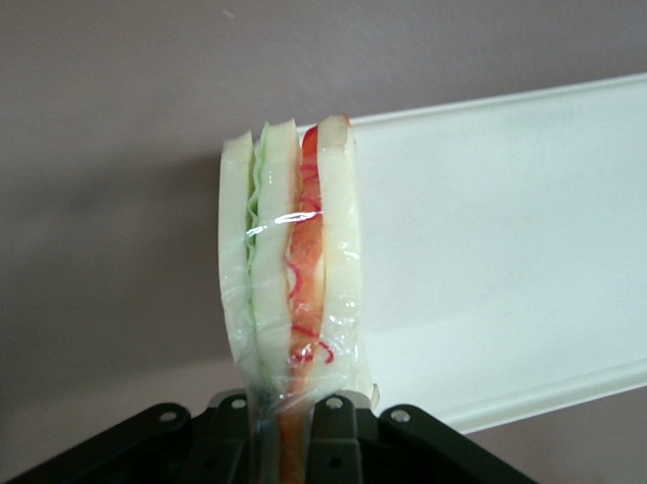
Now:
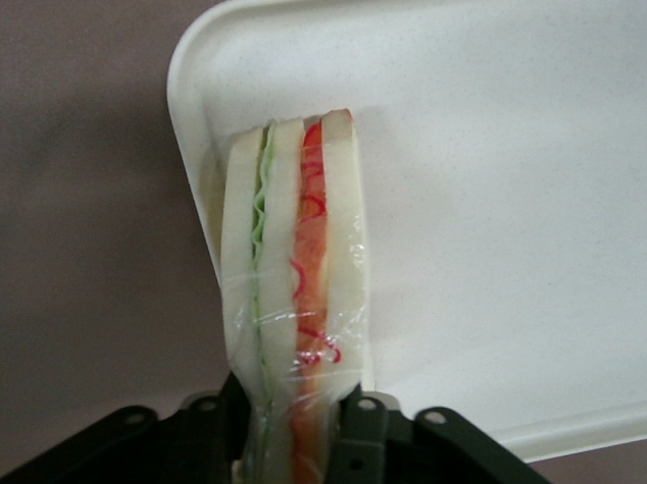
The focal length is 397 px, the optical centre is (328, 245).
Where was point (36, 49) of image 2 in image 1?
[160, 156]
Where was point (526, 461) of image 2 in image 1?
[481, 430]
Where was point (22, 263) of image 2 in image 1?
[131, 288]
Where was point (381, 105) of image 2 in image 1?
[366, 182]
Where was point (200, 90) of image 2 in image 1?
hidden
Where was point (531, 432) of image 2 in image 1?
[483, 408]
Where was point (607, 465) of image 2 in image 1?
[543, 434]
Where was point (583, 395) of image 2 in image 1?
[518, 378]
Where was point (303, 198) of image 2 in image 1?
moved
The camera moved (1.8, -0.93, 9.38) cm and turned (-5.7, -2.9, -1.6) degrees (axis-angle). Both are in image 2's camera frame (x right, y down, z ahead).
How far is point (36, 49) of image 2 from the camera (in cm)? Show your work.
In image 1: (160, 156)
Lens distortion: small
Corrected for the turn = (160, 156) rotated by (5.7, 2.9, 1.6) degrees = (182, 111)
Shift in x = 182 - 36 = 146 px
Pixels from centre = 182 - 328 = -146 px
Depth = (focal length × move right - pixels from centre × move ahead) / shift = (397 × 1.8 - (-146) × 9.38) / 146 = (714.6 - (-1369.48)) / 146 = 2084.08 / 146 = 14.3 cm
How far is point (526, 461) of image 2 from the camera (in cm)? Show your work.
In image 1: (481, 430)
Lens distortion: small
Corrected for the turn = (481, 430) rotated by (5.7, 2.9, 1.6) degrees = (493, 391)
Shift in y = 391 - 461 = -70 px
Pixels from centre = 391 - 245 = 146 px
Depth = (focal length × move down - pixels from centre × move ahead) / shift = (397 × (-0.93) - 146 × 9.38) / (-70) = (-369.21 - 1369.48) / (-70) = -1738.69 / (-70) = 24.8 cm
